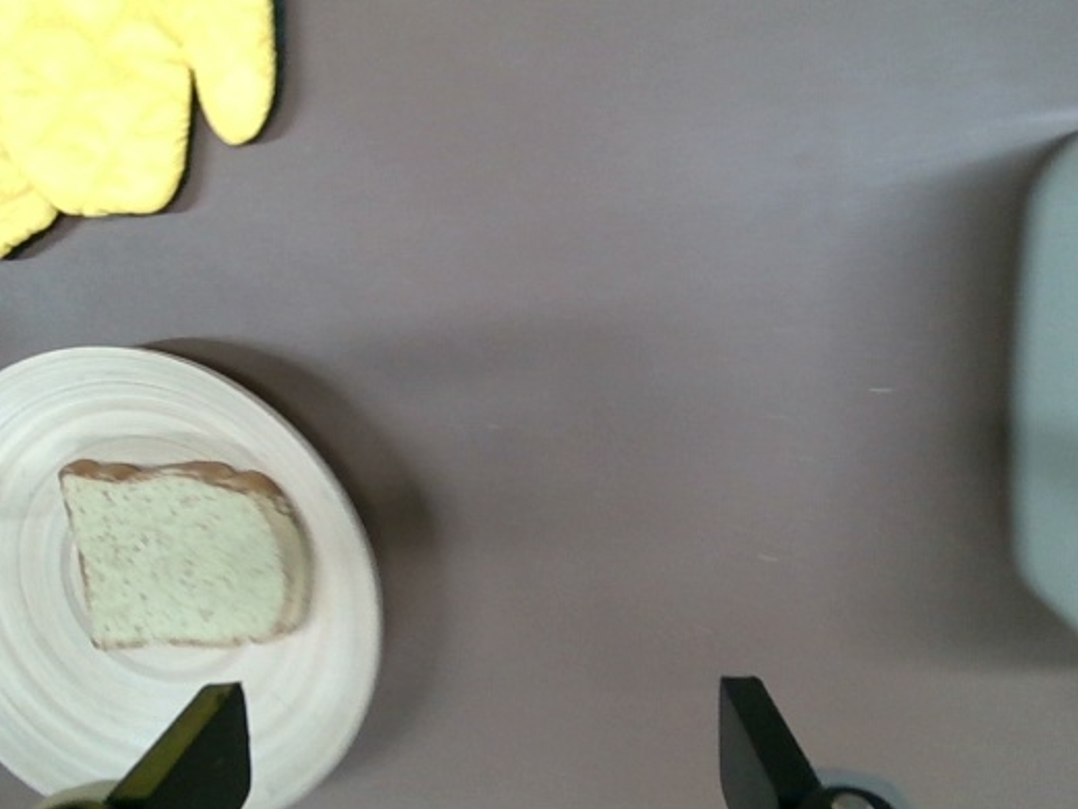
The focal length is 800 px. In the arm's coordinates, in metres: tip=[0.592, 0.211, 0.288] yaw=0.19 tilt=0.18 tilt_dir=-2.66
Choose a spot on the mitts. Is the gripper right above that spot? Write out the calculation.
Mitts: at (67, 58)
Where the gripper would land: (600, 425)
Gap right in the image ≈ -0.278 m
Gap up in the image ≈ 0.198 m
Image right, in the arm's axes = (cos(yaw), sin(yaw)) = (cos(0.19), sin(0.19)) = (0.982, 0.189)
Image up, in the arm's axes = (-sin(yaw), cos(yaw)) = (-0.189, 0.982)
Move = gap right · image right + gap up · image up = -0.278 · (0.982, 0.189) + 0.198 · (-0.189, 0.982) = (-0.310, 0.142) m
Goal = tip + move = (0.592, 0.211) + (-0.310, 0.142) = (0.282, 0.353) m
Distance to move = √((-0.310)² + 0.142²) = 0.341 m
Lined up (within 0.02 m)? 0.341 ≥ 0.02, so no
